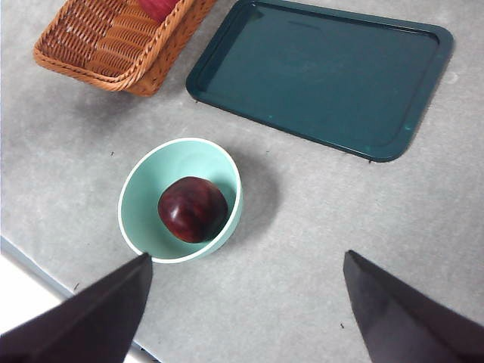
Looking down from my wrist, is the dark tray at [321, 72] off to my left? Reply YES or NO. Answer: NO
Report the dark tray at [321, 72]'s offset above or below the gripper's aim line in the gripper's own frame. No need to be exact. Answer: up: 5 centimetres
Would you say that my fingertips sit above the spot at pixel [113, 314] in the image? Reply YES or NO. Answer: YES
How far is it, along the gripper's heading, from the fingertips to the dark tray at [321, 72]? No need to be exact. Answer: 29 centimetres
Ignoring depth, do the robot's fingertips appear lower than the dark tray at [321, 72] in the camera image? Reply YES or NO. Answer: YES
